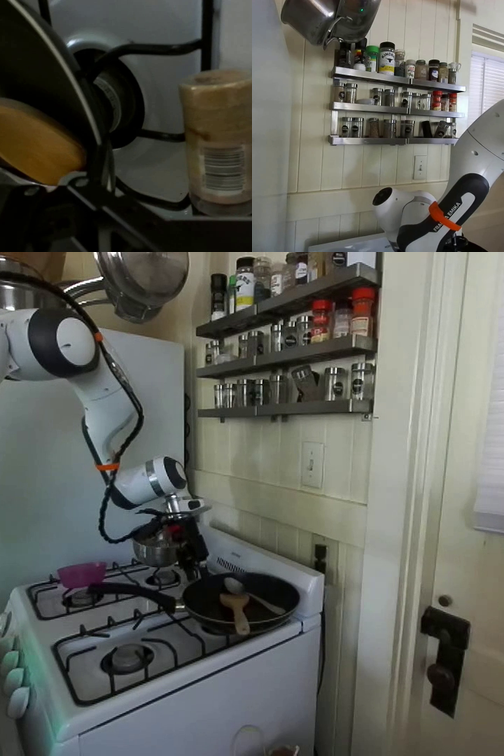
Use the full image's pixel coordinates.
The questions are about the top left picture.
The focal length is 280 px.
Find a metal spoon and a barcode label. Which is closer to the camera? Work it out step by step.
Metal spoon: at (1, 175), depth ≈ 28.5 cm
Barcode label: at (224, 169), depth ≈ 16.5 cm
Depths: 16.5 < 28.5
Answer: barcode label
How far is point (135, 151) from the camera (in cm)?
25.8
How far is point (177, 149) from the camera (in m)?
0.235
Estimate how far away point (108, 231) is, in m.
0.093
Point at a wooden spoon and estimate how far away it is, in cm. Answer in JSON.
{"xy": [35, 143], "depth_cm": 21.2}
